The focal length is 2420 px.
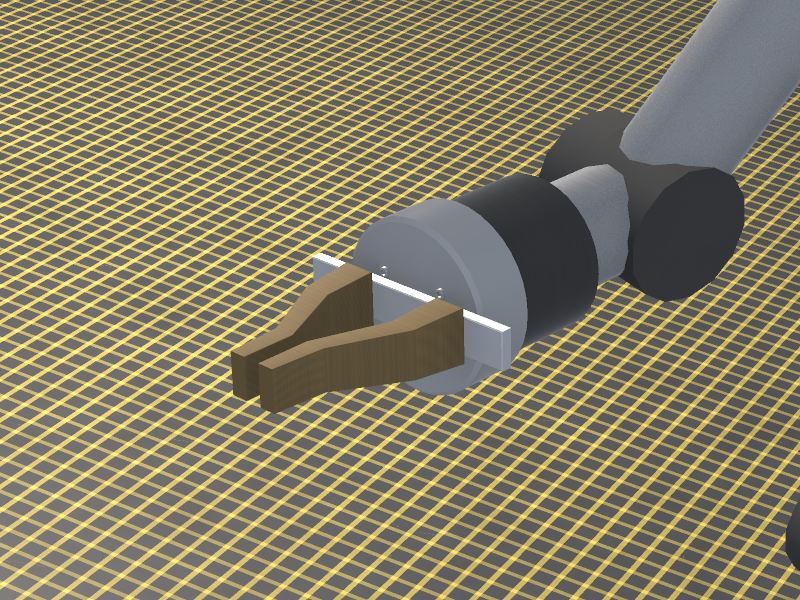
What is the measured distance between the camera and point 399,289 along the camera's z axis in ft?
3.436

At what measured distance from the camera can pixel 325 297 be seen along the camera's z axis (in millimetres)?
1037

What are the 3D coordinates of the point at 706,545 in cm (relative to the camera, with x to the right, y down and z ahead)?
(19.4, 15.6, 153.1)

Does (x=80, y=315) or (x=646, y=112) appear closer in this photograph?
(x=646, y=112)

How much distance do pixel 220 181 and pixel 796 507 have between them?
0.772 m

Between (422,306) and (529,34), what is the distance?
4.459 ft

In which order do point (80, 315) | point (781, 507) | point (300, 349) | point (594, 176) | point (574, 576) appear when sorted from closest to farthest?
point (300, 349), point (594, 176), point (574, 576), point (781, 507), point (80, 315)

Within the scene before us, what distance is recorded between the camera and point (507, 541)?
150.8 centimetres

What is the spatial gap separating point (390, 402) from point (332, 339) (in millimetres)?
653

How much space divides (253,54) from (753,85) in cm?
117.2

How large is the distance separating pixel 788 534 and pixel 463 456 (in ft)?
1.107

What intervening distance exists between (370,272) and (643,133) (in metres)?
0.155

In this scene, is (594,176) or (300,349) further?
(594,176)

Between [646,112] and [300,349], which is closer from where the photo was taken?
[300,349]

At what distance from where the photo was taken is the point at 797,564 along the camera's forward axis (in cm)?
131.5

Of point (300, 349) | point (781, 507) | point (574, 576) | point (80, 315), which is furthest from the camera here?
point (80, 315)

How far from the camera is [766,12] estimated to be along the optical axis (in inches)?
42.40

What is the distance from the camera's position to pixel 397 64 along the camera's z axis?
2.237 metres

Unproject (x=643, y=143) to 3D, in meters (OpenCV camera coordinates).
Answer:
(0.113, -0.072, 1.117)

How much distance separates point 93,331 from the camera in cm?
169.6

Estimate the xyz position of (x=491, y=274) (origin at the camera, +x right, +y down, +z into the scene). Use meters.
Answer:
(0.039, -0.011, 1.028)

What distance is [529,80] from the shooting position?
7.345 ft

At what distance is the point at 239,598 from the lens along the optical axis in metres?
1.417
